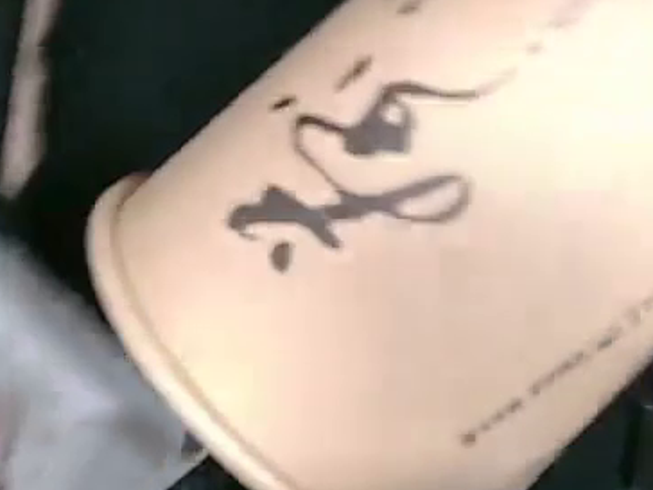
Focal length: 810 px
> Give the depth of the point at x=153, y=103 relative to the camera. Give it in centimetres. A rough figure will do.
It's roughly 15 centimetres from the lens.
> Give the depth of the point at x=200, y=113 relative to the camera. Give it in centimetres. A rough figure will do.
It's roughly 15 centimetres from the lens.
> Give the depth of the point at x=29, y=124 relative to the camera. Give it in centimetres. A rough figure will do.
It's roughly 16 centimetres from the lens.
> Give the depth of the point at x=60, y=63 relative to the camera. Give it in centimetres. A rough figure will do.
It's roughly 15 centimetres from the lens.
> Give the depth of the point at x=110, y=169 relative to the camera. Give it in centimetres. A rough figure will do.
It's roughly 16 centimetres from the lens.
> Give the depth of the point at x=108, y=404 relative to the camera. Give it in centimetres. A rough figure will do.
It's roughly 17 centimetres from the lens.
